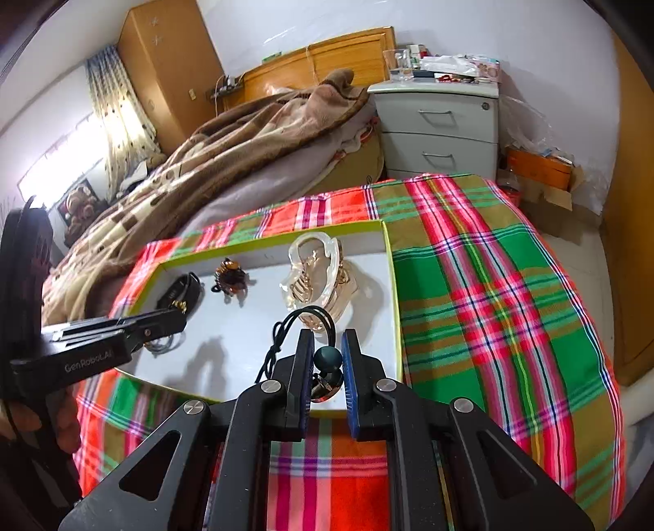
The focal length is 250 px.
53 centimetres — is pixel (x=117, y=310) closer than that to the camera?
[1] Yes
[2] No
[1] Yes
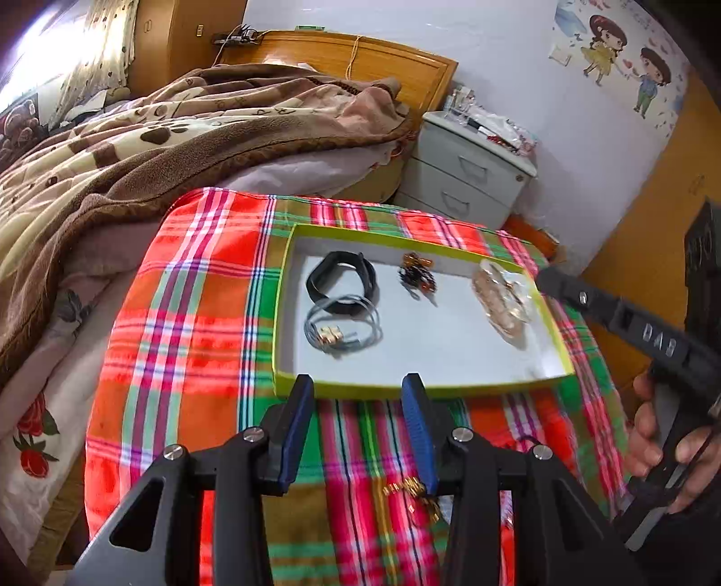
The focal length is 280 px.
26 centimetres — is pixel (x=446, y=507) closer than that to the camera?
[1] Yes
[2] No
[1] Yes
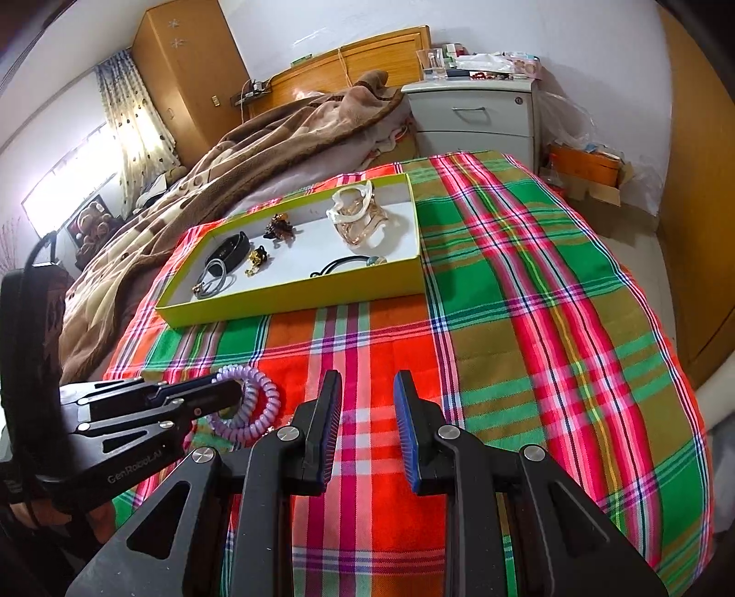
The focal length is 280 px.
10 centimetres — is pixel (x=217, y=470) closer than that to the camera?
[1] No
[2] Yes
[2] Yes
